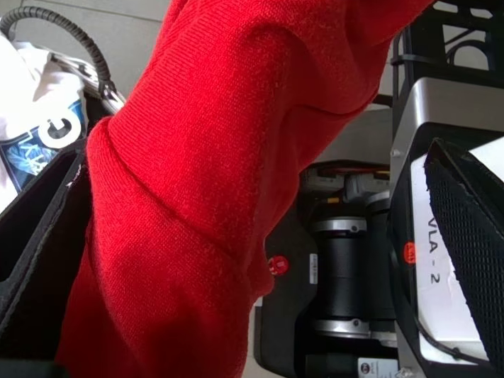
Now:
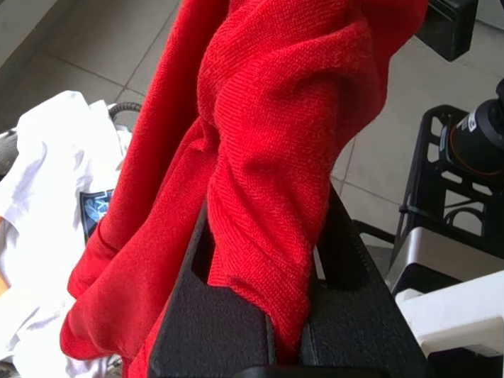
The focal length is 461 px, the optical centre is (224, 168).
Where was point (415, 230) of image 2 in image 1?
[419, 83]
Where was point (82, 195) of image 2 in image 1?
[0, 144]
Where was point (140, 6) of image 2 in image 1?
out of view
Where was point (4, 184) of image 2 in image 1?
out of view
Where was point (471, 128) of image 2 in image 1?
out of view
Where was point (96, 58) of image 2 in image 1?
out of view
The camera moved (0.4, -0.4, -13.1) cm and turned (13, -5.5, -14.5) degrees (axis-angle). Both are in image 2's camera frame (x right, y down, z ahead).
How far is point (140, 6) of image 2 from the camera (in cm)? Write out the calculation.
In image 1: out of view, so can't triangulate
Depth by eye: about 130.7 cm
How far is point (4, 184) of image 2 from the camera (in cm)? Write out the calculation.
In image 1: out of view, so can't triangulate
Depth by eye: about 64.0 cm
